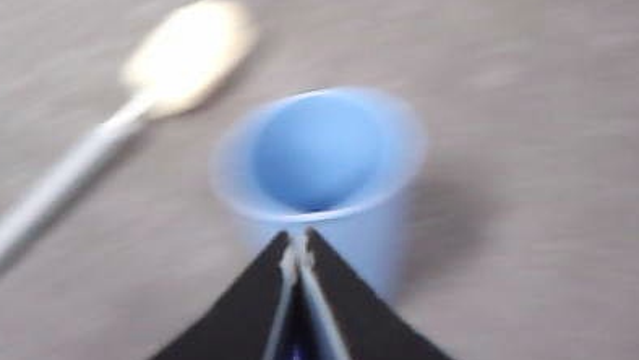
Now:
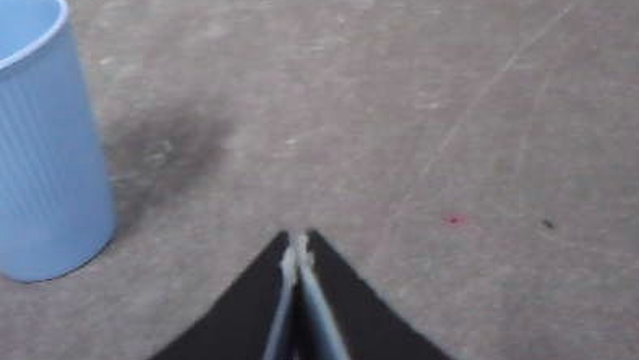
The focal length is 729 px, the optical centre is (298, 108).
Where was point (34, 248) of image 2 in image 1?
hidden
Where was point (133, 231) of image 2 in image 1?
[417, 296]
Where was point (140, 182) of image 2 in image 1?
[424, 241]
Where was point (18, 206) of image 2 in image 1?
hidden
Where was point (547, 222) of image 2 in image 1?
out of view
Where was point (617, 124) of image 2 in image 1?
out of view
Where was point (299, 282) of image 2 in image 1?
on the gripper
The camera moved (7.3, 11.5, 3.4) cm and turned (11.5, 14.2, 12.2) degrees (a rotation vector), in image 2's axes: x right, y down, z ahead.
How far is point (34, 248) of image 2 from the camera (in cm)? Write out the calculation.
In image 1: hidden, so can't triangulate
Depth by eye ~ 30.4 cm
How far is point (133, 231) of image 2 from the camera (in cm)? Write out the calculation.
In image 1: (417, 296)
Lens distortion: small
Without the rotation = (417, 296) rotated by (-11.5, -14.2, -12.2) degrees = (293, 445)
Disparity in y = 445 - 231 = 214 px
Pixels from centre = 445 - 108 = 337 px
Depth = (focal length * move down - pixels from centre * move ahead) / disparity = (729 * 11.5 - 337 * 3.4) / 214 = (8383.5 - 1145.8) / 214 = 7237.7 / 214 = 33.8 cm
